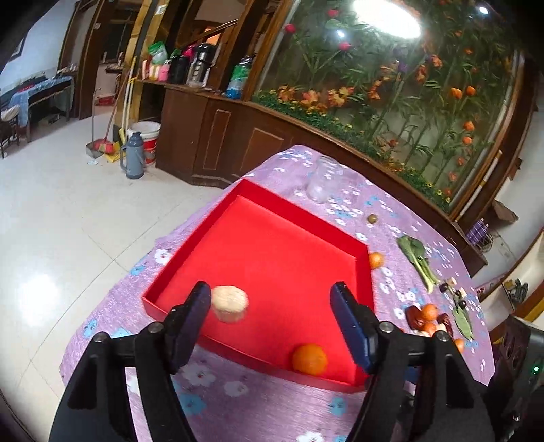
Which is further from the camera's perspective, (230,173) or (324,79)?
(230,173)

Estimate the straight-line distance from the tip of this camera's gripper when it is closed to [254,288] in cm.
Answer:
10.4

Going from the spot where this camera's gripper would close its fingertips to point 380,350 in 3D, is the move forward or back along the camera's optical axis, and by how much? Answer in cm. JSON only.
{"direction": "back", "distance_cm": 6.8}

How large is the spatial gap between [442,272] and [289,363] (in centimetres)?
57.7

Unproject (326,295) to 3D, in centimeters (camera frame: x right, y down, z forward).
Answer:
(7.2, 8.8, 26.0)

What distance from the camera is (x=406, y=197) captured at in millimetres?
1265

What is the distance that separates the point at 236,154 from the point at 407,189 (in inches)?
50.35

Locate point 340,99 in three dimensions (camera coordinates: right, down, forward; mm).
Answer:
(445, -841, 1111)

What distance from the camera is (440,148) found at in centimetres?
107.2

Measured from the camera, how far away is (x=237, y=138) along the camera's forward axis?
142.0cm

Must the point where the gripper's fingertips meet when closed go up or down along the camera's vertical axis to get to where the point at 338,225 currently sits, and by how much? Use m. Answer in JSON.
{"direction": "up", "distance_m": 0.043}

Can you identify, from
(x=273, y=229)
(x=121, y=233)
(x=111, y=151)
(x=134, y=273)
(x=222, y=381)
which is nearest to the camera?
(x=222, y=381)

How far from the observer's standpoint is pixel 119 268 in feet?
2.886

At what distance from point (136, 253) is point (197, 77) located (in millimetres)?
1394

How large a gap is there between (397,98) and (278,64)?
0.838m

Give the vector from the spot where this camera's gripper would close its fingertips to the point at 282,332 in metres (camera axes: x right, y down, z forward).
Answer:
(0.012, 0.073, 0.071)

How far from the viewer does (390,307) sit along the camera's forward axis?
290mm

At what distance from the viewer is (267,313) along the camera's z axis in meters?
0.211

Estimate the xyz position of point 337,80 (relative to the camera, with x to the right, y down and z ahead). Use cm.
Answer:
(42.8, -96.8, 106.0)

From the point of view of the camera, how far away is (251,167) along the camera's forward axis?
1.514 m

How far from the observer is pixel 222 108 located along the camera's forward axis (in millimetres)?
1240

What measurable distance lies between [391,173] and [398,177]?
6.1 centimetres

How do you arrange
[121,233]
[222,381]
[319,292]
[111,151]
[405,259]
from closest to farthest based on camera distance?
[222,381]
[319,292]
[405,259]
[121,233]
[111,151]

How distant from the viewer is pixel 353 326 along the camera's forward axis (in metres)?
0.079

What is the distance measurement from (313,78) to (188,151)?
41.03 inches

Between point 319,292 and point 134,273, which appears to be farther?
point 319,292

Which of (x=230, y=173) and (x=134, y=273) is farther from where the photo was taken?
(x=230, y=173)
